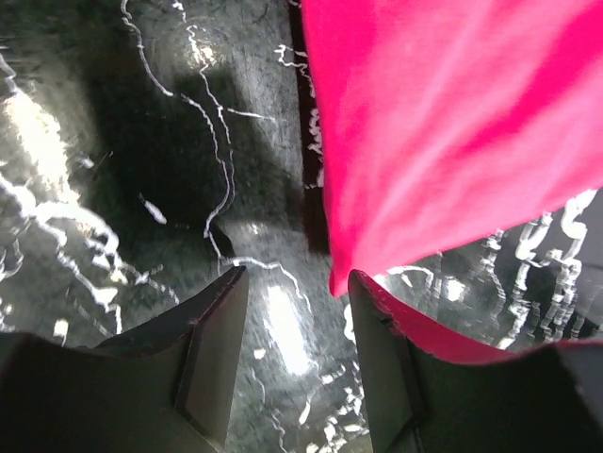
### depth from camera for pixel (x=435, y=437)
62 mm

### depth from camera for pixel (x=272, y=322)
183 mm

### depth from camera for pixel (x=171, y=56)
112 mm

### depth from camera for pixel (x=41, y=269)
127 mm

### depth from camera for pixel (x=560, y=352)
34 mm

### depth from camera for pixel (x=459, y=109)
141 mm

